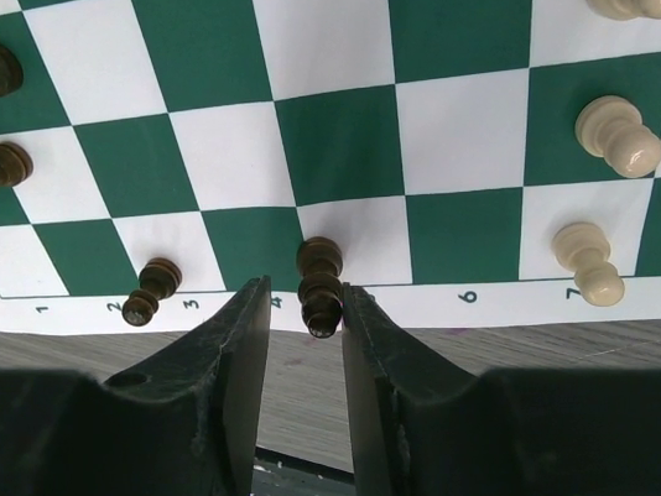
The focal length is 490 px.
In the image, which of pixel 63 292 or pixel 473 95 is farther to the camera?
pixel 63 292

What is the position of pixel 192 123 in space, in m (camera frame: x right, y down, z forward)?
(-0.045, -0.041, 0.156)

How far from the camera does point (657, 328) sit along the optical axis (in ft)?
0.588

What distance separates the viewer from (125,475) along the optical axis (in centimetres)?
4.4

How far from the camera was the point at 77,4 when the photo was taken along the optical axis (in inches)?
5.50

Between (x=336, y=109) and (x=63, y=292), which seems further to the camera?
(x=63, y=292)

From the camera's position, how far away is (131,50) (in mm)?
145

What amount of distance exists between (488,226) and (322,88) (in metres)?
0.071

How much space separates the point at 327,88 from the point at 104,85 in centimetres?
7.3

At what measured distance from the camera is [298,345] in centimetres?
20.8

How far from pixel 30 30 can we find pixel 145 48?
0.125 ft

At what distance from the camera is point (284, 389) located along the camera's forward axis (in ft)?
0.738

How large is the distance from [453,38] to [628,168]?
5.6 cm

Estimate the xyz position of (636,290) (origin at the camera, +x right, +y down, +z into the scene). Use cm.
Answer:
(10.5, 1.4, 17.0)

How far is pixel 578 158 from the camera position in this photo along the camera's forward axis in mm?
147

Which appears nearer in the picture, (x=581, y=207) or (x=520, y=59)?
(x=520, y=59)

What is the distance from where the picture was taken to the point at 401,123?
0.148 meters

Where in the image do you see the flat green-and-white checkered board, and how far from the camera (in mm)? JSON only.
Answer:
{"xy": [342, 144], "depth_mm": 154}
